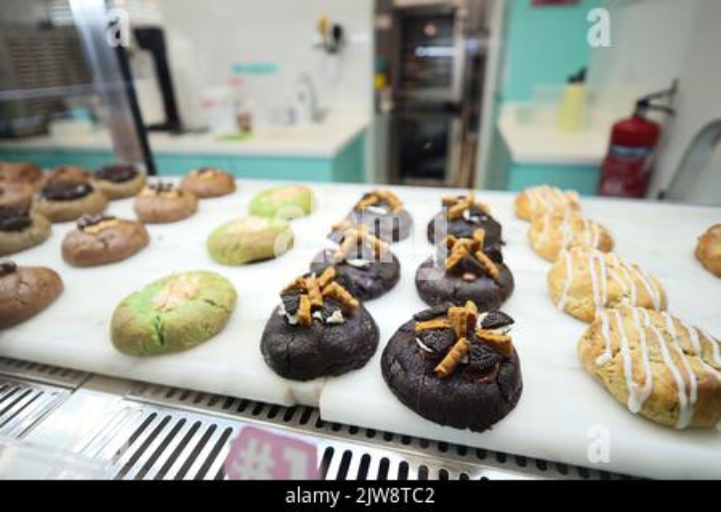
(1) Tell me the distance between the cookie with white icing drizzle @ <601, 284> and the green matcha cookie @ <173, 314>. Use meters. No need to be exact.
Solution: 0.32
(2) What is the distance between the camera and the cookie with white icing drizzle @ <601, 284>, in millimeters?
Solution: 364
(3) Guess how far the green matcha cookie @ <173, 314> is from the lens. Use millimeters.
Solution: 346
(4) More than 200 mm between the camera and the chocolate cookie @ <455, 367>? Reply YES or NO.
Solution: YES
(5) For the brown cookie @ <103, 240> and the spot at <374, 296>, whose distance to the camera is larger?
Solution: brown cookie @ <103, 240>
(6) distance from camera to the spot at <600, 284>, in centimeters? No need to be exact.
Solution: 36
